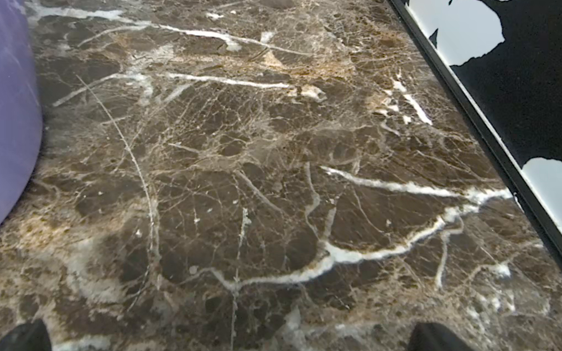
Prompt: For this image, is the camera closer to the spot at pixel (x=523, y=43) or not, when compared with the spot at pixel (x=237, y=248)? Return a boolean.
Response: False

Prompt: For this image, is the camera closer to the spot at pixel (x=77, y=184) or not, when compared with the spot at pixel (x=297, y=25)? Return a boolean.
Response: True

Prompt: For this image, is the camera closer to the spot at pixel (x=22, y=250) or not, when compared with the spot at pixel (x=151, y=88)? Return a boolean.
Response: True

Prompt: Estimate depth: the spot at pixel (x=228, y=347).
Response: About 160 mm

Prompt: The spot at pixel (x=77, y=184) to the spot at pixel (x=523, y=43), how far?
Response: About 347 mm

Prompt: How far would I have to move to get from the spot at pixel (x=297, y=25) to the spot at pixel (x=237, y=248) in a straight line?
Response: About 177 mm

